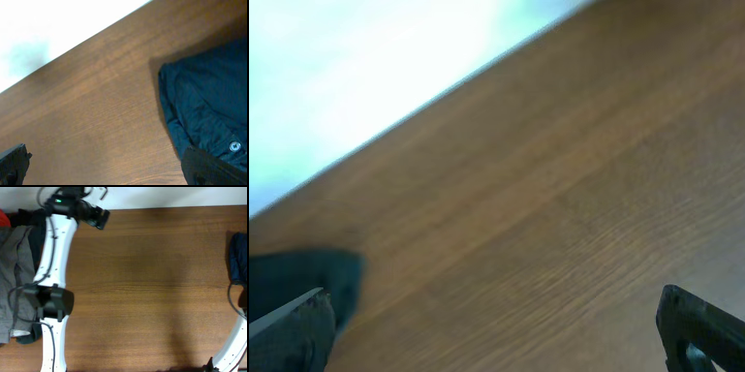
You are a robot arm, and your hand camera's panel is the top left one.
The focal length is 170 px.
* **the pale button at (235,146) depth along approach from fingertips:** 18.2 cm
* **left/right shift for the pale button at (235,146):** Right by 25.6 cm
